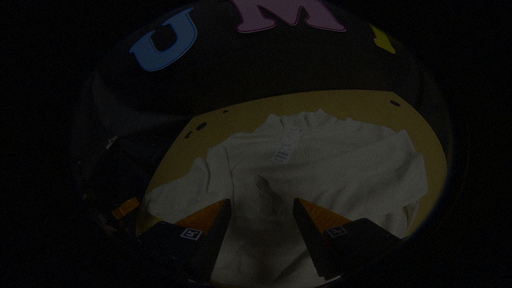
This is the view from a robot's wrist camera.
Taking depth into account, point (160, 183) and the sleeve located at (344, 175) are 0.52 metres apart.
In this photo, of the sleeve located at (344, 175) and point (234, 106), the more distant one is point (234, 106).
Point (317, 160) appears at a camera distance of 0.24 metres.
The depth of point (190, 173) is 0.30 metres.
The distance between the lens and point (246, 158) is 0.30 metres.
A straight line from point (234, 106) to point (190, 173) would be 0.39 metres long.
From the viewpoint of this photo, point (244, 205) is 0.21 metres away.
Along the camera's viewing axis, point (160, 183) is 0.33 metres out.
